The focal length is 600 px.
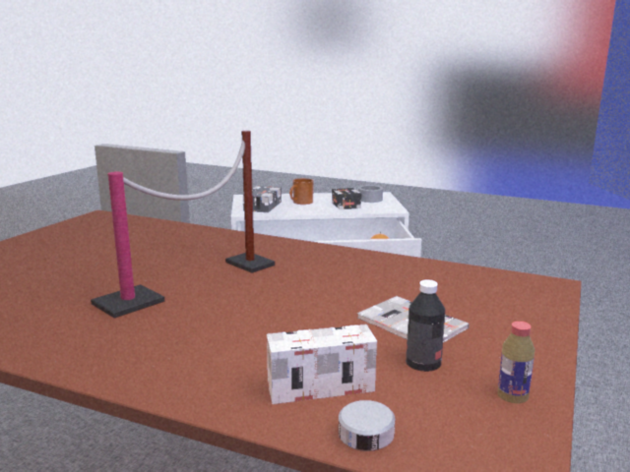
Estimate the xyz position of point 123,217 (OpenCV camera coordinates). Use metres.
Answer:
(-0.406, -0.039, 1.290)

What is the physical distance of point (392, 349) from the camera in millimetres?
1152

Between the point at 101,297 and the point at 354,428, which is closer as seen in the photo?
the point at 354,428

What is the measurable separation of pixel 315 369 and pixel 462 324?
15.80 inches

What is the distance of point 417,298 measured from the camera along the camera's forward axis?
1060 millimetres

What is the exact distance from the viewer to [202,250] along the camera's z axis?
67.23 inches

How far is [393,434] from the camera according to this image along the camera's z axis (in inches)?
34.65

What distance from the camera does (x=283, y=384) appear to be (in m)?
0.974

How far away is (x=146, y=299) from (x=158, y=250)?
380 mm

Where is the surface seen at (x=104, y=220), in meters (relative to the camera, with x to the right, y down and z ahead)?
(-0.683, -0.049, 1.983)

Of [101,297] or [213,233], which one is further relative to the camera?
[213,233]

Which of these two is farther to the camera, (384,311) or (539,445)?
(384,311)

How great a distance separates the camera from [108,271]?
154.8cm

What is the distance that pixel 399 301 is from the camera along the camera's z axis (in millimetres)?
1342

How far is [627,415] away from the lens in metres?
2.123

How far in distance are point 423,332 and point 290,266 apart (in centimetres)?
59.6

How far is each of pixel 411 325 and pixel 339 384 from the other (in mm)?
174

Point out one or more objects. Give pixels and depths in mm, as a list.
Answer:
- box [321, 363]: 975 mm
- can [366, 426]: 864 mm
- bottle [516, 365]: 954 mm
